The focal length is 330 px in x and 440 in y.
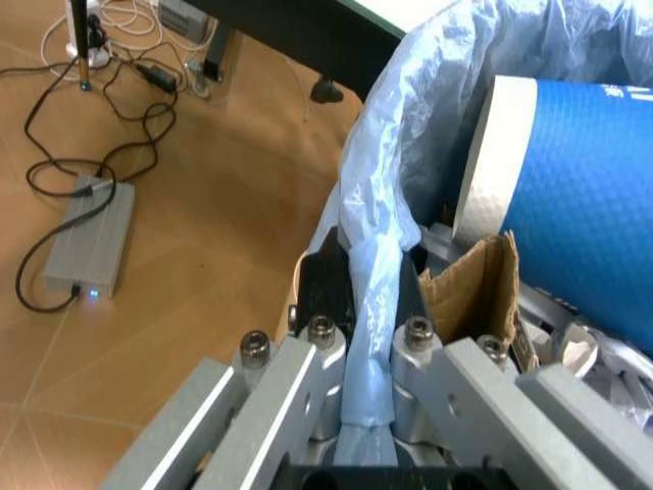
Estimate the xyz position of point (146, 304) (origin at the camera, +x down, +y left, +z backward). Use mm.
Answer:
(111, 446, -830)

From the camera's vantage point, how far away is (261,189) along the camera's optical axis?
117.2 cm

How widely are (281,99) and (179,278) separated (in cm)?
81.9

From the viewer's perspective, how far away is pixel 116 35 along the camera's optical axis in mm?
1211

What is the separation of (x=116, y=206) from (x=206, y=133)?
0.410m

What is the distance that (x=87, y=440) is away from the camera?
662 mm

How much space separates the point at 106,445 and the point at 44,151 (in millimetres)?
635

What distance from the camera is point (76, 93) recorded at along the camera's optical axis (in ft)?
3.364

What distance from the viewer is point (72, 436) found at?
656 millimetres

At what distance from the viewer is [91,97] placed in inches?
41.02

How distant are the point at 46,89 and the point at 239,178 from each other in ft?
1.936

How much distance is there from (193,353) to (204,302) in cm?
11.4

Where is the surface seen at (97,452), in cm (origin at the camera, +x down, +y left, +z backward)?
(31.2, 45.4, -65.9)

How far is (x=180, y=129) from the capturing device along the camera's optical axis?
3.748 ft

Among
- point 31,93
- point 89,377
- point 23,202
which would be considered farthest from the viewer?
point 31,93

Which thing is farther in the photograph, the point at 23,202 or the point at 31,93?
the point at 31,93

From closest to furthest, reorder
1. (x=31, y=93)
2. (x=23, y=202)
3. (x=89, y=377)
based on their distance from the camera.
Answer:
(x=89, y=377) < (x=23, y=202) < (x=31, y=93)

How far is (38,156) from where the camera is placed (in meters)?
0.884

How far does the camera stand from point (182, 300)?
87.4cm

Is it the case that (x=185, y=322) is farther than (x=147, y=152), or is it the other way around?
(x=147, y=152)

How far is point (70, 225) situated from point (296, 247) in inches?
24.10

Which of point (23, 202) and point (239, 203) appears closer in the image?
point (23, 202)

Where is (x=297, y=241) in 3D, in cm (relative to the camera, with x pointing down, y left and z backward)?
(-1.1, 8.9, -113.1)
